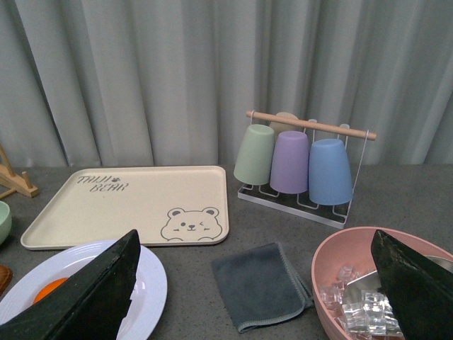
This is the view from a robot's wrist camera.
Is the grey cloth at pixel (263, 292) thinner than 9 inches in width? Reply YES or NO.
YES.
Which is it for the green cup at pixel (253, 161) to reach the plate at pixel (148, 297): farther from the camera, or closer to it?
Closer.
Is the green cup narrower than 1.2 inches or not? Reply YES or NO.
NO.
